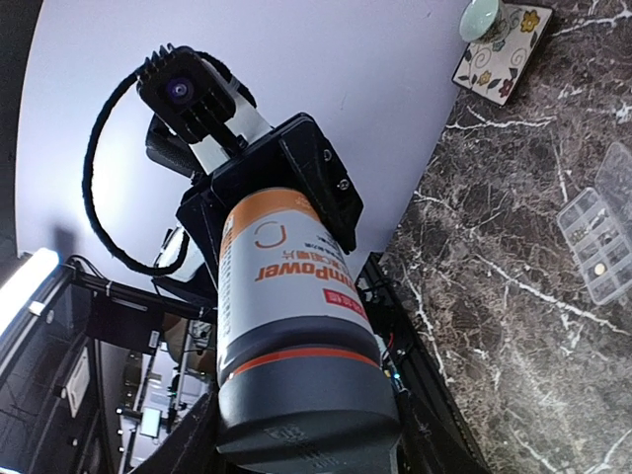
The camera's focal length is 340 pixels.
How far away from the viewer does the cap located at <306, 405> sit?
6.9 cm
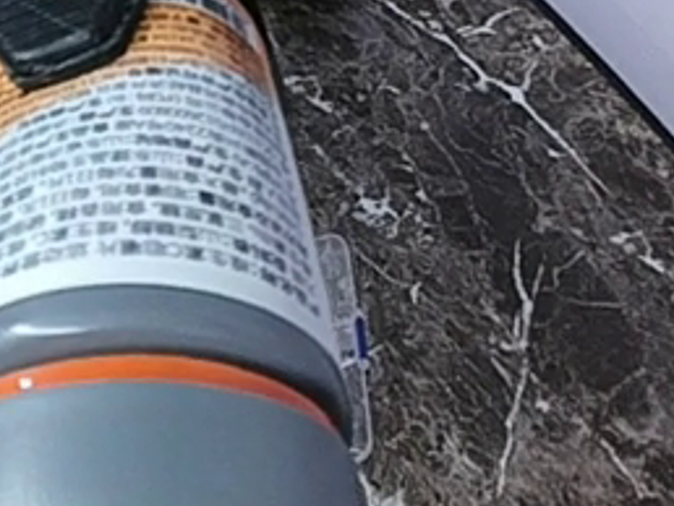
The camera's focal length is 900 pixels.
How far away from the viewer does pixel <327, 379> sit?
9.4 cm
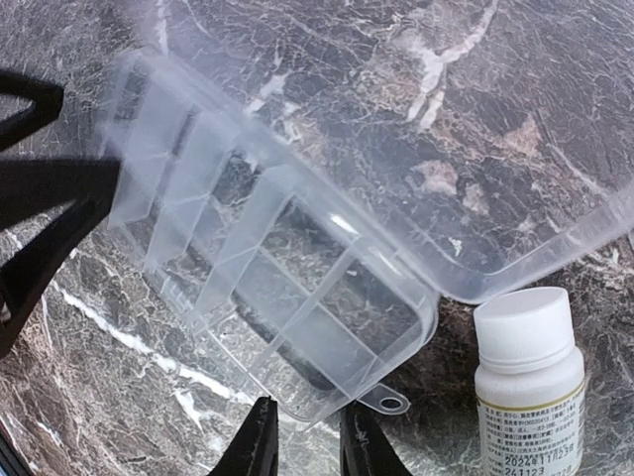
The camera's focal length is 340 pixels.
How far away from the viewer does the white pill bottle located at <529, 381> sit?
6.7 cm
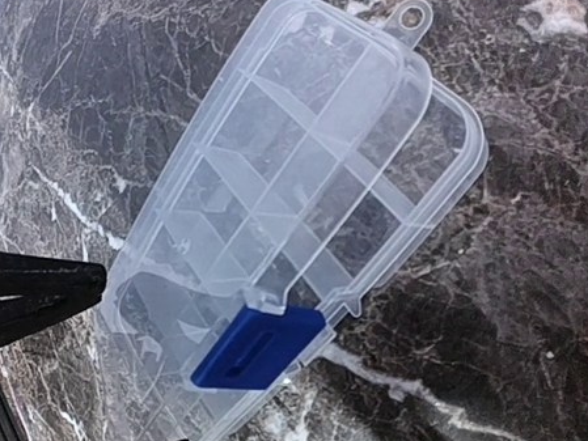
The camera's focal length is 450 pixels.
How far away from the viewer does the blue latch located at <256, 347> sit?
8.8 cm
